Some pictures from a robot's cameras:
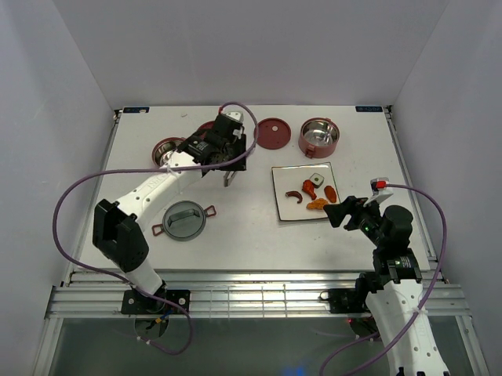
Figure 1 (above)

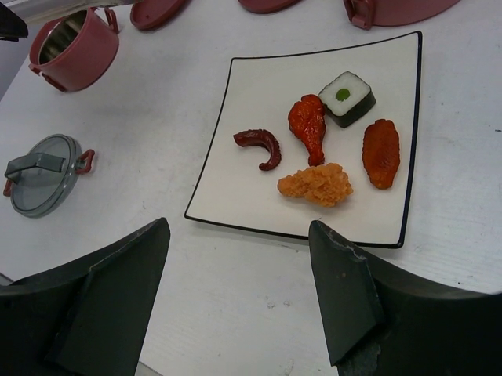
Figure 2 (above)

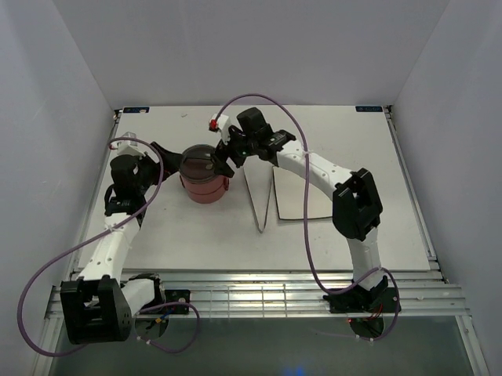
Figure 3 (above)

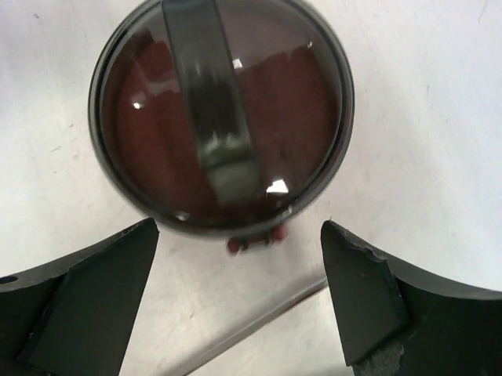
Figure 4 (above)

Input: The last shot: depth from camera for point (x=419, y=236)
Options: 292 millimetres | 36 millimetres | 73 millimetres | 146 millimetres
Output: 292 millimetres
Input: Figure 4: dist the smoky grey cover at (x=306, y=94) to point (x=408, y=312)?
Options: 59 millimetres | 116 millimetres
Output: 116 millimetres
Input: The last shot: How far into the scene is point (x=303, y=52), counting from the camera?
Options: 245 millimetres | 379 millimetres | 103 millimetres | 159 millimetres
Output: 159 millimetres
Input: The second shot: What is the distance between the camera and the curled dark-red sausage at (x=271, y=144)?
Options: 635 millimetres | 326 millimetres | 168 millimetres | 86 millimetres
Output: 326 millimetres
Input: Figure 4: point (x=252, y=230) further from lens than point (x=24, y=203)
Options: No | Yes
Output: No
